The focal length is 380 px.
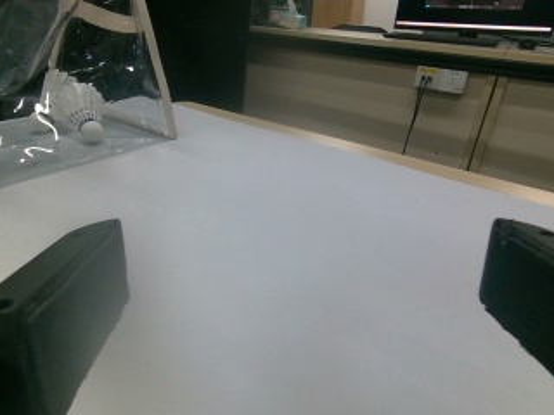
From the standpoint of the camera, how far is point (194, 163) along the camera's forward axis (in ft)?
1.362

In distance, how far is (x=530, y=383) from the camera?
18.9 cm

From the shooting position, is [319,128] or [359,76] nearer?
[359,76]

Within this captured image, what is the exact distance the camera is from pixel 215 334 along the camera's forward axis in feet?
0.665

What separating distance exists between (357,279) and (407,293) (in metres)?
0.033

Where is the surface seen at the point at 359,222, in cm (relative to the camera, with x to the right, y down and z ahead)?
(7.0, 1.3, 32.3)

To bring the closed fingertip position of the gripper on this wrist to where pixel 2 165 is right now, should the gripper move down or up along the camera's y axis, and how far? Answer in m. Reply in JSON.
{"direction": "up", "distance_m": 0.047}

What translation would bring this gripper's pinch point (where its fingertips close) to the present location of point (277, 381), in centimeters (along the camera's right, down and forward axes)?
(-0.6, 7.7, 6.7)

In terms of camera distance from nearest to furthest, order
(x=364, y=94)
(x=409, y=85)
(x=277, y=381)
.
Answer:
(x=277, y=381) → (x=409, y=85) → (x=364, y=94)

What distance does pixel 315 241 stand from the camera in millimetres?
291

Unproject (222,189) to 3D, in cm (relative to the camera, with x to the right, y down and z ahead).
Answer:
(-5.2, -1.7, 36.2)

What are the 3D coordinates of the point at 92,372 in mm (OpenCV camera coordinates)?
(-88, 79, 177)

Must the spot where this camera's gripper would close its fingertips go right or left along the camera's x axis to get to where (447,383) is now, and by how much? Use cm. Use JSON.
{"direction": "right", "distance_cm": 7.7}

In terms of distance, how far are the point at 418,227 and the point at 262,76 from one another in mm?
1493

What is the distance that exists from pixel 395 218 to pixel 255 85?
150.4cm

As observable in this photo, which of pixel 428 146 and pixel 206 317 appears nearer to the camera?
pixel 206 317

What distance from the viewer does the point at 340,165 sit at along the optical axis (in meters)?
0.435

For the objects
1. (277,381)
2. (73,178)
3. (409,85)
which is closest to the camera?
(277,381)

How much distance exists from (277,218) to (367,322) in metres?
0.127

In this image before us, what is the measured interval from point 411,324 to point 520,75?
4.123 ft

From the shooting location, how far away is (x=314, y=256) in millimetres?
274

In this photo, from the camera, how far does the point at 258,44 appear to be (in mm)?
1625

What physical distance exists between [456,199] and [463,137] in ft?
3.569

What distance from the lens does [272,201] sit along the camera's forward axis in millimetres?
347

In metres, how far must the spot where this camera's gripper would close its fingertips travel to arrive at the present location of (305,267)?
0.154

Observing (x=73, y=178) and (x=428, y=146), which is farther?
(x=428, y=146)

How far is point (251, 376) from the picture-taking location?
7.14 inches
